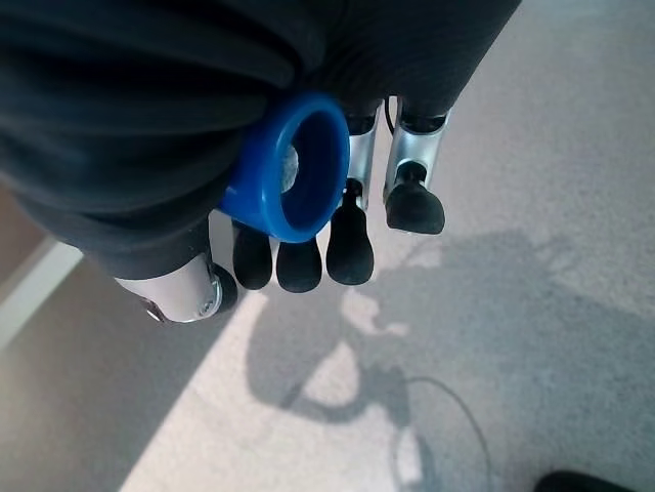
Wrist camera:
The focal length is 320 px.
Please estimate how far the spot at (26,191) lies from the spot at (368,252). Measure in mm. about 104 mm
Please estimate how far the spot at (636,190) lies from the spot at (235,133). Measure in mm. about 541 mm
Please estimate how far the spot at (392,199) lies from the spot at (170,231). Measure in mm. about 90 mm
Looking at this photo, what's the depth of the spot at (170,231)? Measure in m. about 0.073 m
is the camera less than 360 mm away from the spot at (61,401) no
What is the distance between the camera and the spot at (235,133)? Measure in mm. about 72 mm
